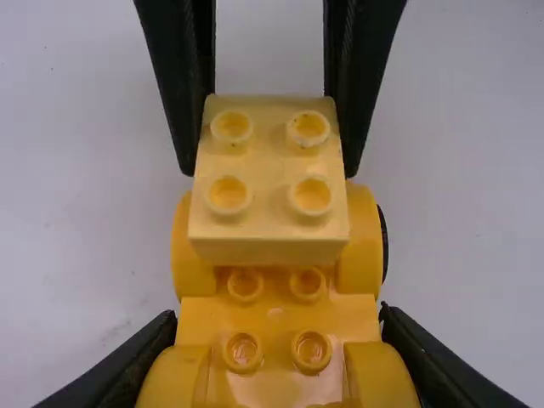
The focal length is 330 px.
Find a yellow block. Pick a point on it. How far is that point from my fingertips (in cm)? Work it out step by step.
Where the fingertips would meet: pixel (280, 327), depth ≈ 9.5 cm
Yellow block: pixel (269, 206), depth ≈ 6.7 cm
Forward = object depth − fingertip depth = 6.7 − 9.5 = -2.8 cm
Right of the fingertips ≈ -0.3 cm
Down from the fingertips ≈ -3.5 cm
Straight-line distance = √(forward² + right² + down²) = √((-2.8)² + (-0.3)² + (-3.5)²) = 4.5 cm
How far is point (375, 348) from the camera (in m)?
0.074
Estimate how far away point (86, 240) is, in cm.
12.3
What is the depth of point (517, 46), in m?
0.188
